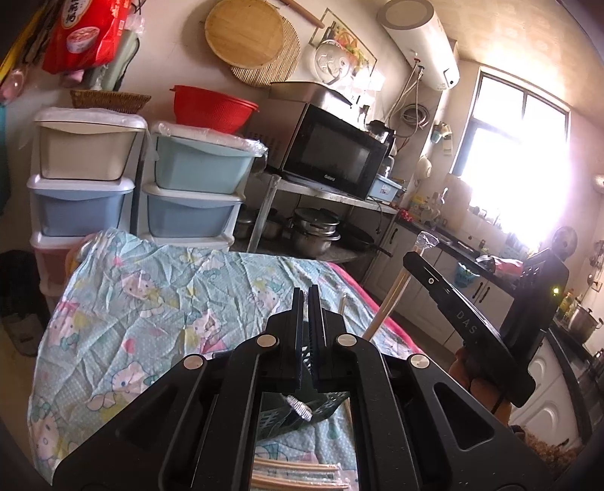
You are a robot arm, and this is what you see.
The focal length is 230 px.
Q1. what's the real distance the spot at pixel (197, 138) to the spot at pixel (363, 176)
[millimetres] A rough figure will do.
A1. Roughly 635 millimetres in a straight line.

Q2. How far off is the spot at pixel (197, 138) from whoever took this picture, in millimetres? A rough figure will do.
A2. That's 500 millimetres.

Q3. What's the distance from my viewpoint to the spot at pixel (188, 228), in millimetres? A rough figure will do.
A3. It's about 648 millimetres away.

